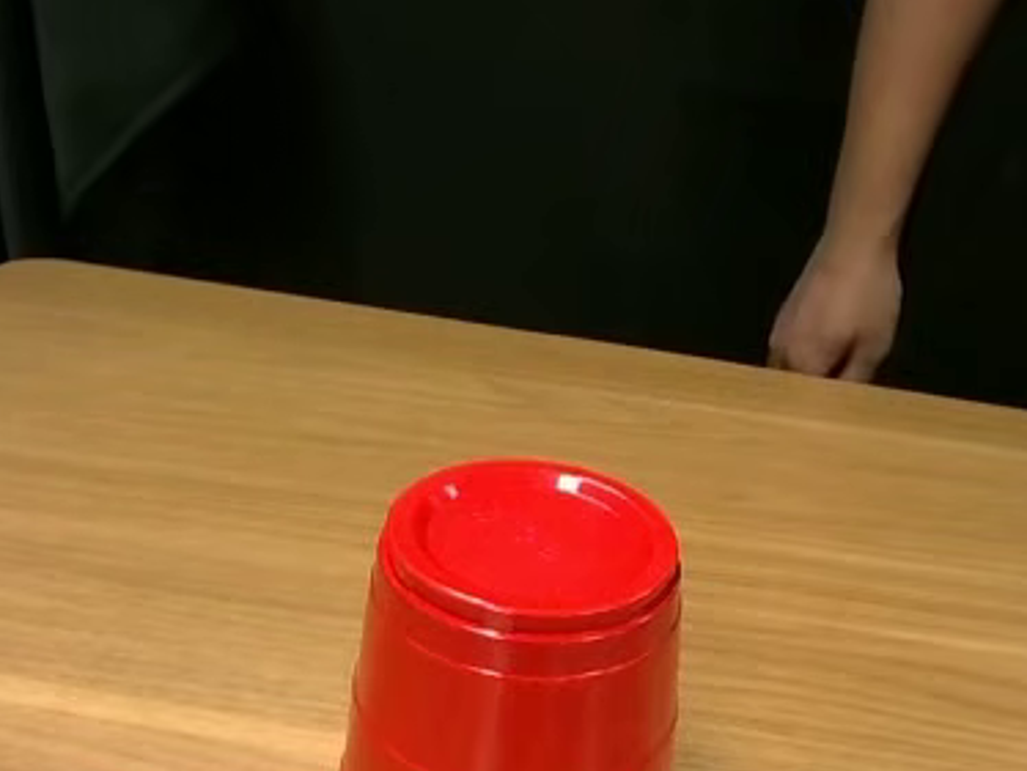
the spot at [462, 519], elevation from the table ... 12 cm.
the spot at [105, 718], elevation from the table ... 0 cm.
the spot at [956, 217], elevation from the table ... 8 cm.
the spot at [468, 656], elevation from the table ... 10 cm.
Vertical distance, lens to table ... 23 cm.
